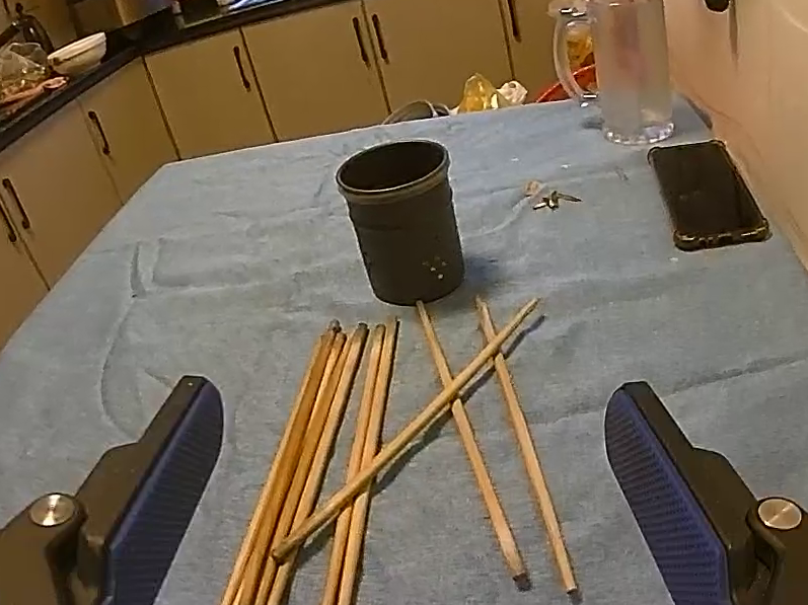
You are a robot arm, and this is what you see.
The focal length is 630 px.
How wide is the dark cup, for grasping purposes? ~7.0 cm
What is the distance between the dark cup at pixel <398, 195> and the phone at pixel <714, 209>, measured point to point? ~25.5 cm
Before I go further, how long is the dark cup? ~12.1 cm
